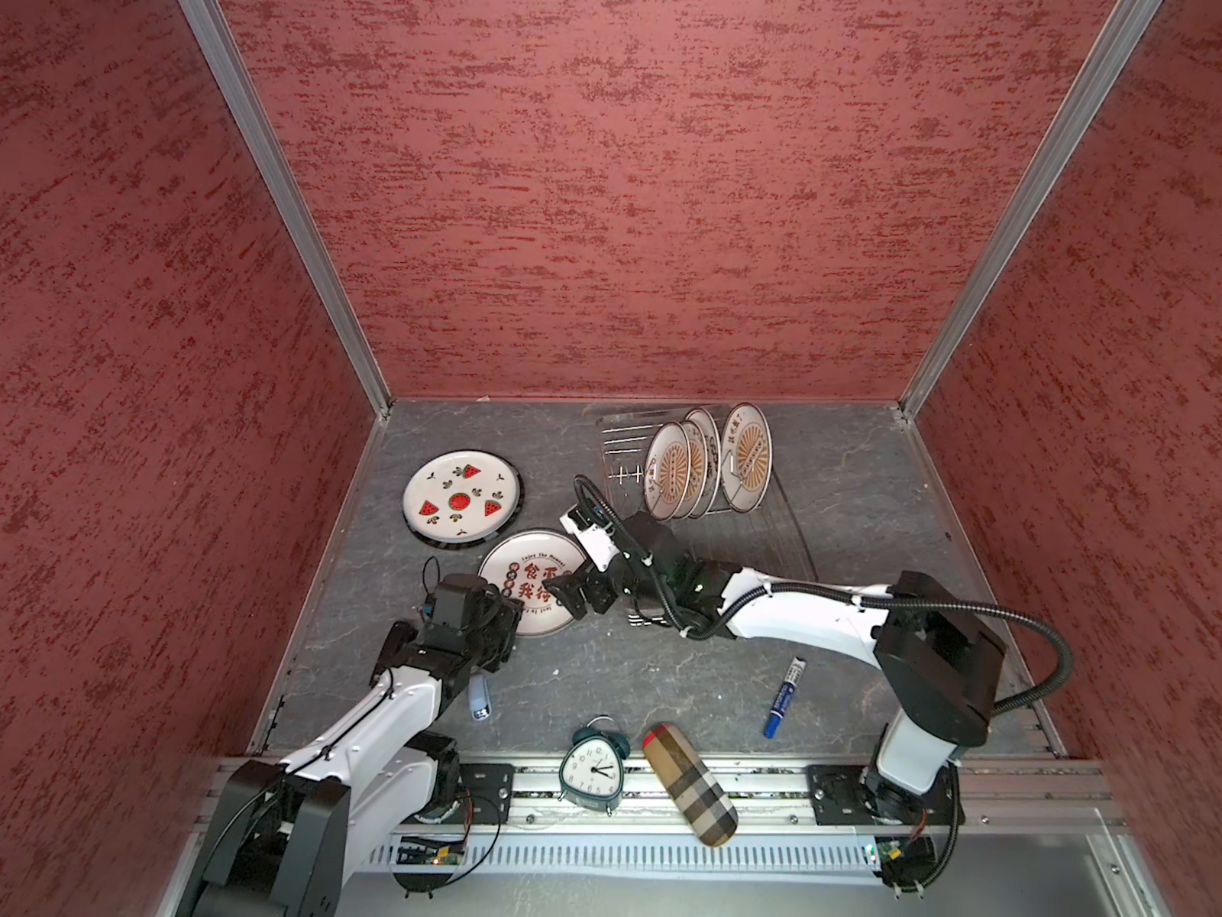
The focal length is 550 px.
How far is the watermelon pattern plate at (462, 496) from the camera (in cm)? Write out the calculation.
Actual size: about 22.1 cm
Opposite edges: (402, 496), (522, 496)
Size in pixels = 522 - 402 = 120 px
Depth = focal length * actual size / size in pixels = 550 * 22.1 / 120 = 101.3 cm
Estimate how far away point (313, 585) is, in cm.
100.5
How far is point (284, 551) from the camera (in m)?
0.922
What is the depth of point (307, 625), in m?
0.958
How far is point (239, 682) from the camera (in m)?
0.812
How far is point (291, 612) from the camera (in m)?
0.941
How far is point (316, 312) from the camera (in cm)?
103.4
